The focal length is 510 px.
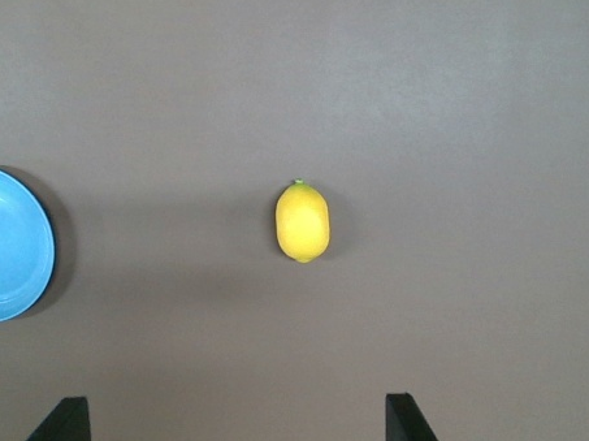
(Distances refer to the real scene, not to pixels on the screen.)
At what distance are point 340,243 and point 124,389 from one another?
0.336 meters

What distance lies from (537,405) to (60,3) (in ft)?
2.439

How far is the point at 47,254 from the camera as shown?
59.6 centimetres

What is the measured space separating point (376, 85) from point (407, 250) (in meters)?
0.194

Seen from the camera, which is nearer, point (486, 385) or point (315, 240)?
point (315, 240)

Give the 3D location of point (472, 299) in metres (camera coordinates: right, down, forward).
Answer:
(0.211, 0.094, 0.607)

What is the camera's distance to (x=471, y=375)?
62.1 cm

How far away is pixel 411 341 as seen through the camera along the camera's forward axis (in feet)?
2.024

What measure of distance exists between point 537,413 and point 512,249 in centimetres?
20.9

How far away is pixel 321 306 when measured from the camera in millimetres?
614

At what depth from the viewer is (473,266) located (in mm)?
600

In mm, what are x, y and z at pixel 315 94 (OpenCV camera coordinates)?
(23, -144, 575)

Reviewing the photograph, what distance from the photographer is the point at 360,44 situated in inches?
22.21

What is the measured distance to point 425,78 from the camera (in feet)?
1.864

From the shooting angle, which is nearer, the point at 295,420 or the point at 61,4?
the point at 61,4

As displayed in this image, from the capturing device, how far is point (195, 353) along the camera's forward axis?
24.74 inches

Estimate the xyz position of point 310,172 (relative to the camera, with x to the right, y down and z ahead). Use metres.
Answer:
(0.018, -0.056, 0.589)

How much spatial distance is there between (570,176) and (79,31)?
58.6cm

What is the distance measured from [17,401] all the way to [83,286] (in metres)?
0.189

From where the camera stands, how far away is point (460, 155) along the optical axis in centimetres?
58.0

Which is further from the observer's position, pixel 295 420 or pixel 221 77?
pixel 295 420
